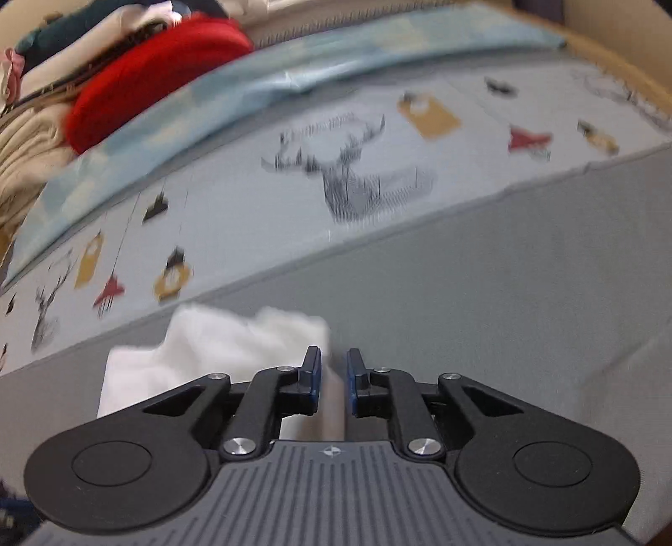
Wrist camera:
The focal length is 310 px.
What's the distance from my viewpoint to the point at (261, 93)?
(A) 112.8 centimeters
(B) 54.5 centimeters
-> B
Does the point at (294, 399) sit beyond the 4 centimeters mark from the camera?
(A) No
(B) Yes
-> B
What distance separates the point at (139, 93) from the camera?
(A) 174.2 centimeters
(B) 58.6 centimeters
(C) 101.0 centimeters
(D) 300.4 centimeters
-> B
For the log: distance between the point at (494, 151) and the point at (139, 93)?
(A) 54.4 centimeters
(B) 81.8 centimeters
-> B
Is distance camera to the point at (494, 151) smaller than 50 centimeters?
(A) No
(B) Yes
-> B
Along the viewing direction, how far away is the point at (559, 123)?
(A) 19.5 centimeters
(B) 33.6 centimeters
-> B
